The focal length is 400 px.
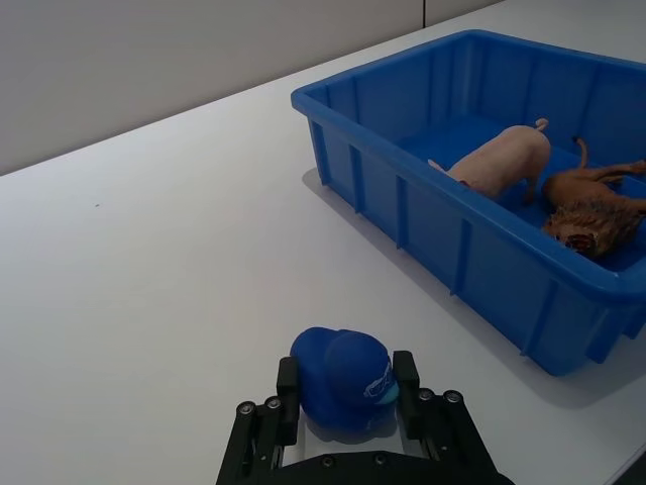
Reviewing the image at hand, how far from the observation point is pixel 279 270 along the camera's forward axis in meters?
0.26

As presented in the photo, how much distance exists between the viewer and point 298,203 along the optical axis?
309 mm

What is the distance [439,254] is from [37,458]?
0.22m

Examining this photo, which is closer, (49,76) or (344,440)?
(344,440)

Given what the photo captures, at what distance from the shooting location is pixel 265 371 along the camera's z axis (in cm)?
20.5

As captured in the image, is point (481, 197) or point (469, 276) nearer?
point (481, 197)

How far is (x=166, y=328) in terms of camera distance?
0.771 ft

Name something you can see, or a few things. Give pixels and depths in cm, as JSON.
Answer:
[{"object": "dark-blue toy", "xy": [342, 382], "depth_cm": 15.8}]

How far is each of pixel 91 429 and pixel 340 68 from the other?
47.5cm

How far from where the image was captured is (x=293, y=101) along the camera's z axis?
27.7 cm

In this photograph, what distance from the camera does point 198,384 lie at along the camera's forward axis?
0.20m

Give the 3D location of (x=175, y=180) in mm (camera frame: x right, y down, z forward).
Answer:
(-137, -52, 363)

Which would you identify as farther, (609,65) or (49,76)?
(49,76)

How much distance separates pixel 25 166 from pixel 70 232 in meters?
0.18

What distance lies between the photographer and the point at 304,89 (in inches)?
11.24

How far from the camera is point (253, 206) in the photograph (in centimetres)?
31.4

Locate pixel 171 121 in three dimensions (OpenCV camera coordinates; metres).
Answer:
(-0.180, -0.135, 0.465)

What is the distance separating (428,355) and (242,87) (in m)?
0.44
